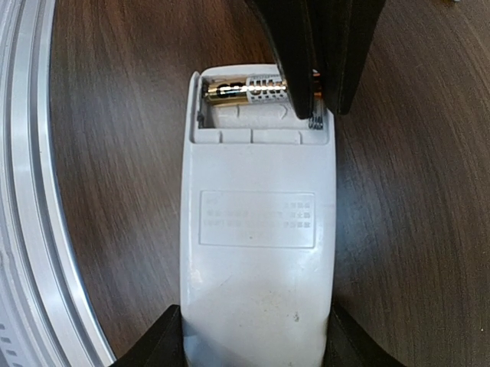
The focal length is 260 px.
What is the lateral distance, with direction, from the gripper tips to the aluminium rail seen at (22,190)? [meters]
Left 0.137 meters
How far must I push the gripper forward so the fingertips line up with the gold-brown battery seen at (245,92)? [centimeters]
3.4 centimeters
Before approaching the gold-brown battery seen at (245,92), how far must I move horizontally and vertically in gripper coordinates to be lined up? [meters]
Left 0.003 meters; up 0.080 meters
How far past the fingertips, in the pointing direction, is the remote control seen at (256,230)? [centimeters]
0.8 centimeters
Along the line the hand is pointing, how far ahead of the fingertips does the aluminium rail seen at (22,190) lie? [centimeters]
3.9 centimeters
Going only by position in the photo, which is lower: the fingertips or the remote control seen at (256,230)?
The fingertips
